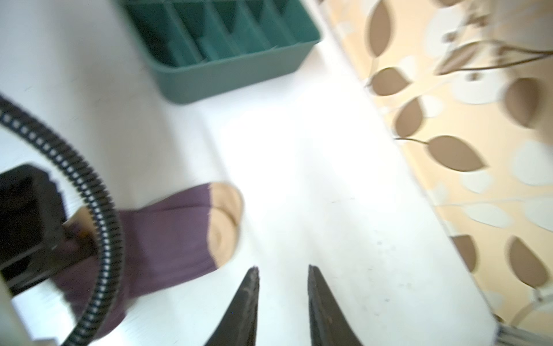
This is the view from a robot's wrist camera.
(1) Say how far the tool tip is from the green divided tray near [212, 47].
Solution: 15.1 in
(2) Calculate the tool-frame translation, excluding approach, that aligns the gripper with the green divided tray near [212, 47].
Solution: 4.8 in left, then 4.4 in up
